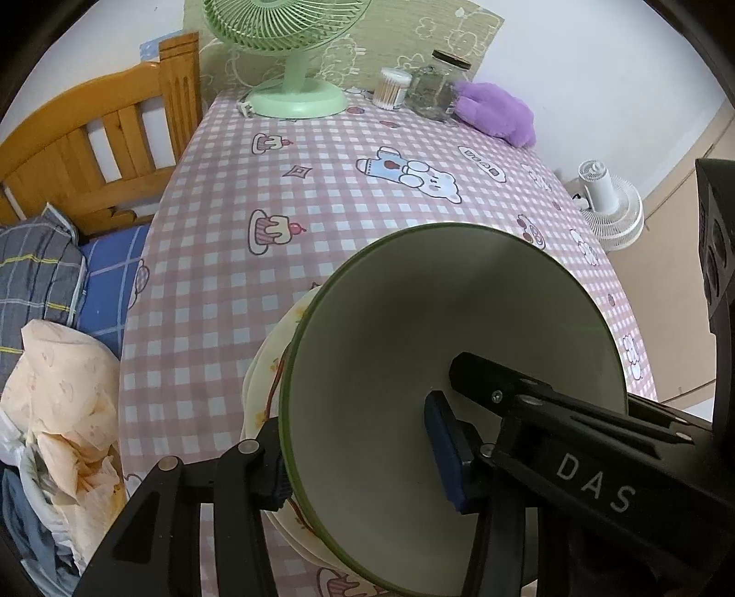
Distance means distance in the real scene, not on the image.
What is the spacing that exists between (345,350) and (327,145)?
319mm

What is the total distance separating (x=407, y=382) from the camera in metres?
0.117

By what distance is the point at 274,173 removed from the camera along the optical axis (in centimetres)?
26.5

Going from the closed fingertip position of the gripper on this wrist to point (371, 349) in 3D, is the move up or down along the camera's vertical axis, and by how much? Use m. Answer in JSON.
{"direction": "up", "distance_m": 0.024}

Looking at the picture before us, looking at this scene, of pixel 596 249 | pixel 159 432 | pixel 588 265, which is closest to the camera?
pixel 159 432

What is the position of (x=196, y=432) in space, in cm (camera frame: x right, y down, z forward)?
(-11.6, 7.4, 15.2)

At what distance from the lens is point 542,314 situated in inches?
4.21

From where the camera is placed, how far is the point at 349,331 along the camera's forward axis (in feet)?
0.305

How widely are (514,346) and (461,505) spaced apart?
80mm

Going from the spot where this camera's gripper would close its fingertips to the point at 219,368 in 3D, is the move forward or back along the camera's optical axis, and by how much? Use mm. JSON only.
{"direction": "forward", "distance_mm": 44}

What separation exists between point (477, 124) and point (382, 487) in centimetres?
62.5

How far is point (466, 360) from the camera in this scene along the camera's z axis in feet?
0.379

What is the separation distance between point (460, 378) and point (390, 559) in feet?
0.258

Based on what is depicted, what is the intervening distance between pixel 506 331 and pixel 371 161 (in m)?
0.287

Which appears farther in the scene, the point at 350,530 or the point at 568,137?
the point at 568,137

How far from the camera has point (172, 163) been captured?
45.4 cm

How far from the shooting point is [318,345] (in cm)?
8.1

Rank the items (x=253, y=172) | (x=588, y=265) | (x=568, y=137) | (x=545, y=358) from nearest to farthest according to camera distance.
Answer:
(x=545, y=358) < (x=253, y=172) < (x=588, y=265) < (x=568, y=137)

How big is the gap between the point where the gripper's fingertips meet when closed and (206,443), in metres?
0.119

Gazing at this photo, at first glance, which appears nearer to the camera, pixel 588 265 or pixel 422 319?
pixel 422 319

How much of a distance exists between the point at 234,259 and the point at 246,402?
130mm

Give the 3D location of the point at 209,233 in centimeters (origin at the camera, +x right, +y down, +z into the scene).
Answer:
(-14.4, -7.8, 21.5)

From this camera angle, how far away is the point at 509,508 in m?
0.051

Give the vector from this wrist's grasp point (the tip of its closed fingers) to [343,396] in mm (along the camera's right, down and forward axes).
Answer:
(-9, -9, -36)

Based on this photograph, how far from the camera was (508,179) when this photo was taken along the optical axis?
393 mm

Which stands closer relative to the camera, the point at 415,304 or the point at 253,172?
the point at 415,304

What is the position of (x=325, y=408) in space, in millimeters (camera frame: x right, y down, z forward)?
(-14, 27, 84)
